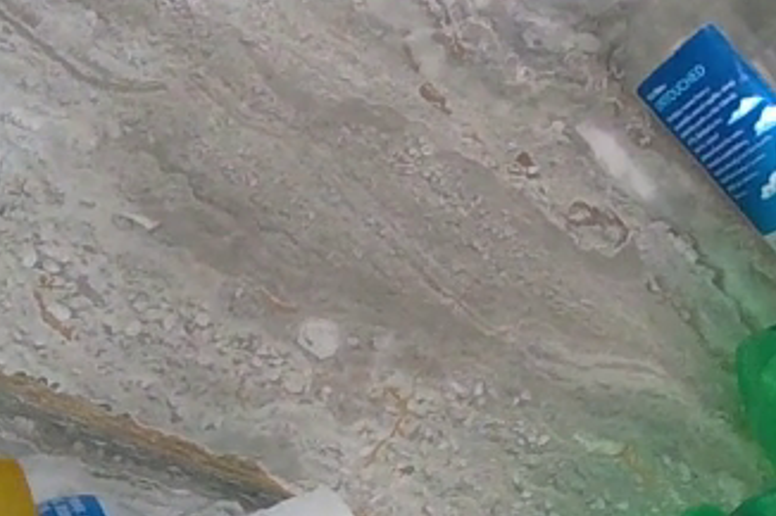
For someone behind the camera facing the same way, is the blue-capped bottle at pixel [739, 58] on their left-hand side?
no
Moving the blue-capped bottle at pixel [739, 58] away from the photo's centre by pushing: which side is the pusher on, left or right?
left
